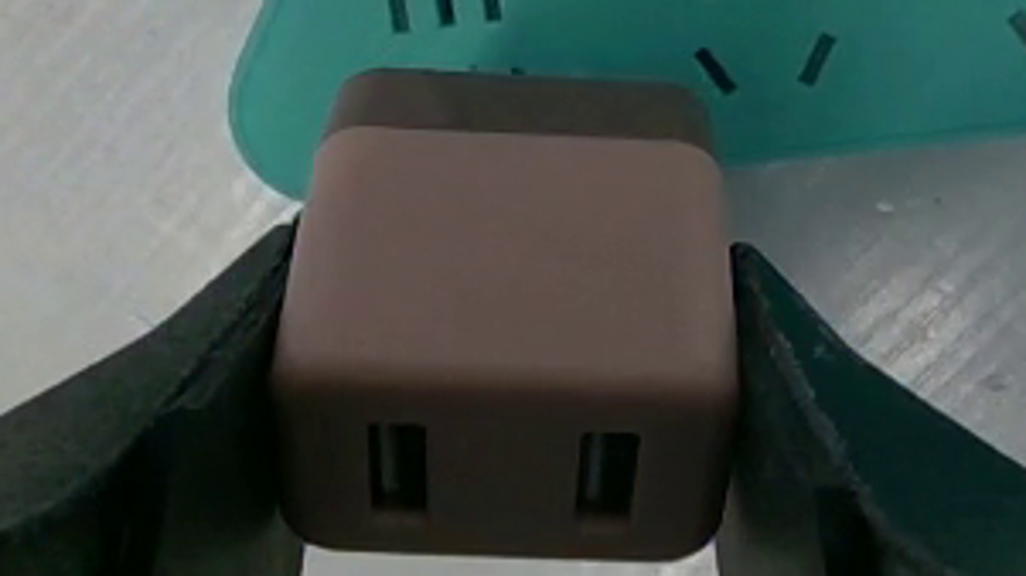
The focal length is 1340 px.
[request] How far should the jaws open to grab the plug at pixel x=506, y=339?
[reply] Close to 0.038 m.
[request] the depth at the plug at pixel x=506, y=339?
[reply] The depth is 0.109 m.
